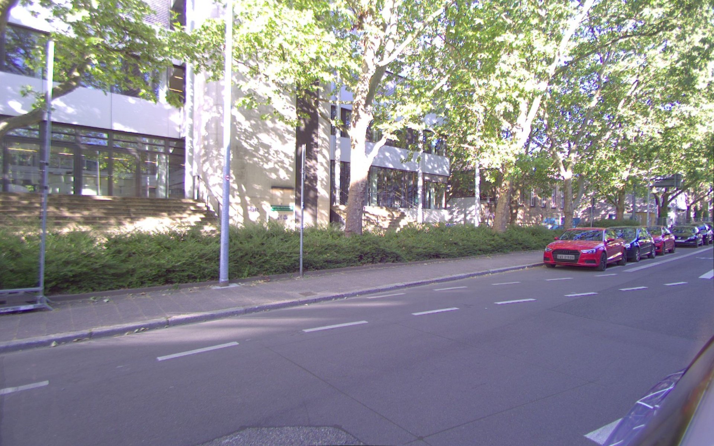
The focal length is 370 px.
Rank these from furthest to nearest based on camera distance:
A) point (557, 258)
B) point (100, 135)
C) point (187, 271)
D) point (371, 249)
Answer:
point (100, 135), point (557, 258), point (371, 249), point (187, 271)

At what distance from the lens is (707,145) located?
2925cm

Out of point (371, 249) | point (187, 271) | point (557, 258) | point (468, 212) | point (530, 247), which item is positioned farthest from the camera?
point (468, 212)

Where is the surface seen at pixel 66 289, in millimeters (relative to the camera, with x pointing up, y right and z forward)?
(-1208, -5069, 6537)

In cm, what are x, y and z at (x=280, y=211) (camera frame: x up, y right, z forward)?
(33, -350, 1801)

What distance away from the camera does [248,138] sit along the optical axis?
55.6 ft

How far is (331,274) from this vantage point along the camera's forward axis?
31.6ft

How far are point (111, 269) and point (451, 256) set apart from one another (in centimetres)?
1059

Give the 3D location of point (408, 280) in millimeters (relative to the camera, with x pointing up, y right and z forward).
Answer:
(-1492, 1416, 9228)

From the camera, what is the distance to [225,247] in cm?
794

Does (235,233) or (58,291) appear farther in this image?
(235,233)

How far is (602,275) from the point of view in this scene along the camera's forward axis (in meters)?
10.7

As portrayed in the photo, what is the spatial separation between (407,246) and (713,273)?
8945 millimetres

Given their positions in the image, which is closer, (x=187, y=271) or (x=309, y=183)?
(x=187, y=271)

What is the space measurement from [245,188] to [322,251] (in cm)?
804

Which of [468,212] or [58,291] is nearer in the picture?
[58,291]

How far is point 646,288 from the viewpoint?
27.8ft

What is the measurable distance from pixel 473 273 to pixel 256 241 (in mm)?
6316

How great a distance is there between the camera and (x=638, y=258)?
15.2 meters

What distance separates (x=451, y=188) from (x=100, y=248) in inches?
1598

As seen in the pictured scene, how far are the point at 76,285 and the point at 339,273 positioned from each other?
18.4ft

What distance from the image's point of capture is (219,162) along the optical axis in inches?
650

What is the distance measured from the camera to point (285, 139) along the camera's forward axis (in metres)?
18.2
